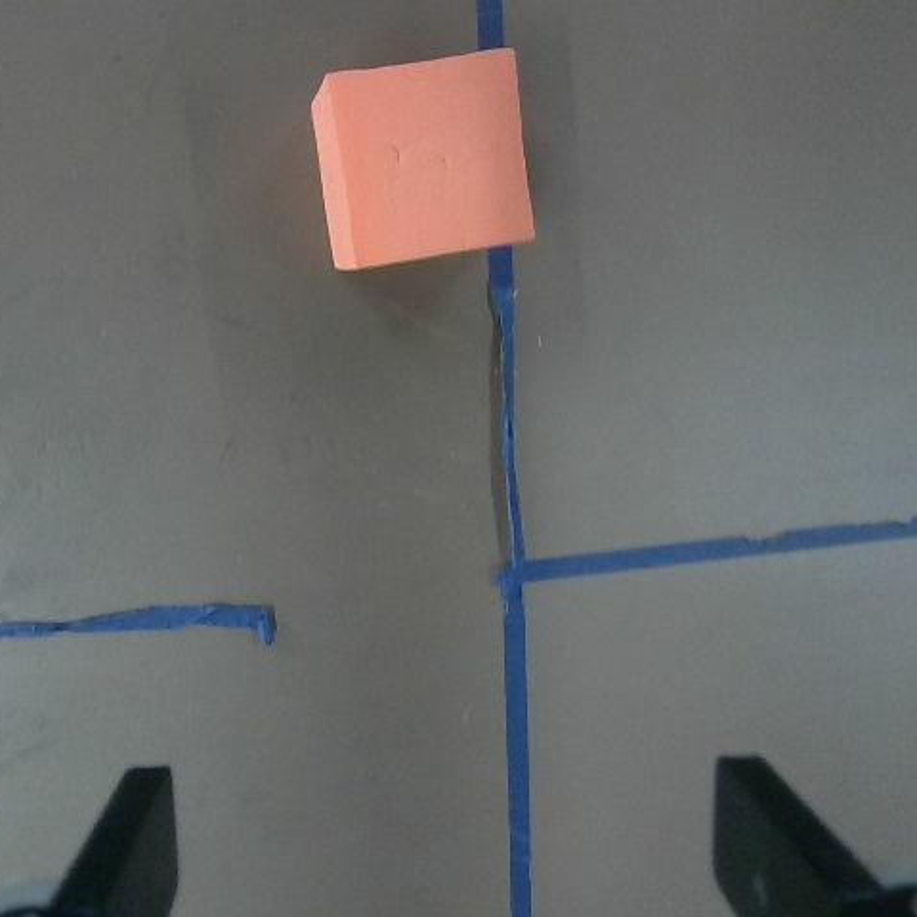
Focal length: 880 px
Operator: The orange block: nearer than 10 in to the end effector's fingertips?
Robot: Yes
